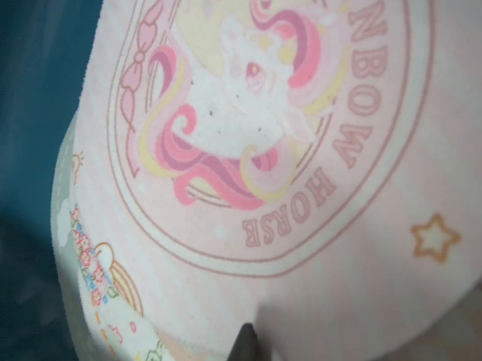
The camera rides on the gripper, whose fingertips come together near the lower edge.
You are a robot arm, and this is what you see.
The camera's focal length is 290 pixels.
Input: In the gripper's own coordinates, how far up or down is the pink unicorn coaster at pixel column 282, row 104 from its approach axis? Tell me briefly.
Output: It's 6.9 centimetres up.
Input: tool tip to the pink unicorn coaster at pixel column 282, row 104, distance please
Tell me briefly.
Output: I estimate 7.2 centimetres.
